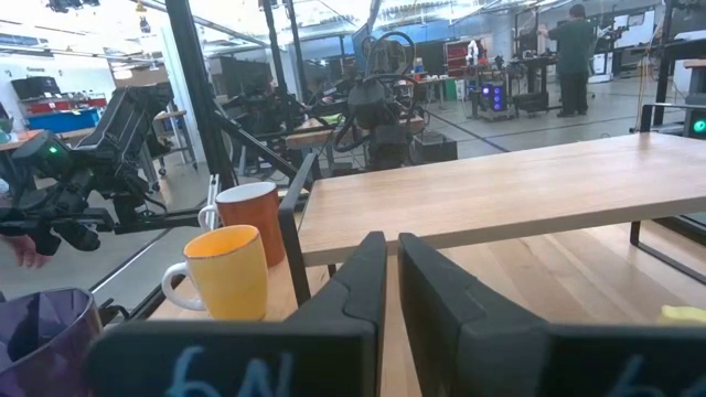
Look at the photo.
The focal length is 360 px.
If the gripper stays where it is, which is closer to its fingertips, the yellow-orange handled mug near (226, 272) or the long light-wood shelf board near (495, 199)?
the long light-wood shelf board

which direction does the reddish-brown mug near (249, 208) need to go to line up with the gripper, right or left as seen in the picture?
right

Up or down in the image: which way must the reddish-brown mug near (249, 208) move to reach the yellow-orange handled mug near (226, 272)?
down

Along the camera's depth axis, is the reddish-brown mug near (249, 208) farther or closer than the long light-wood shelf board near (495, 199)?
farther

